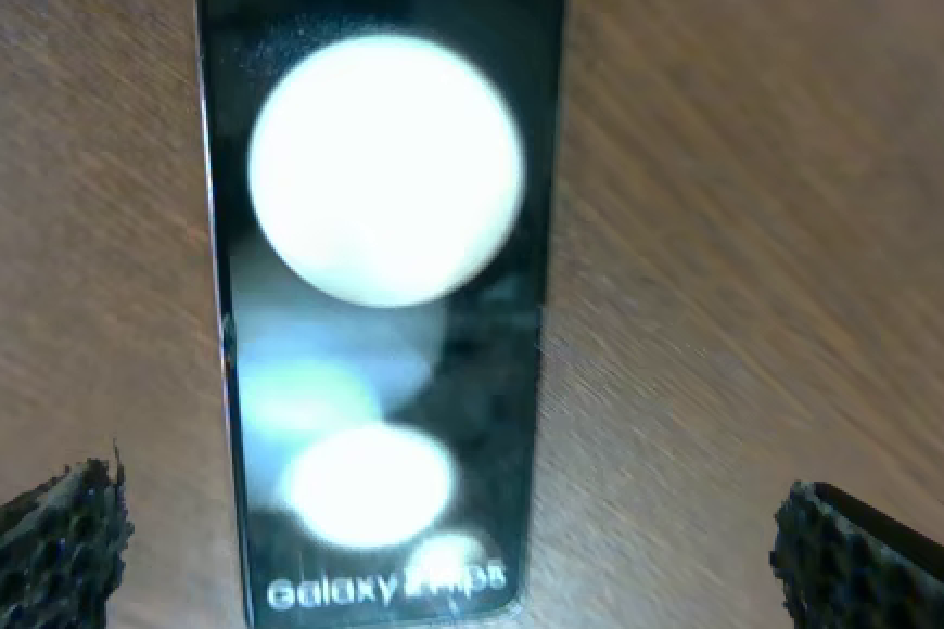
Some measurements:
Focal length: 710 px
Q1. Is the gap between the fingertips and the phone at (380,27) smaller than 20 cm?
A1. Yes

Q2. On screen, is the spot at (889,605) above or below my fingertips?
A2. Below

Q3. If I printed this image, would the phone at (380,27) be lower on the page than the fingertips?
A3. No

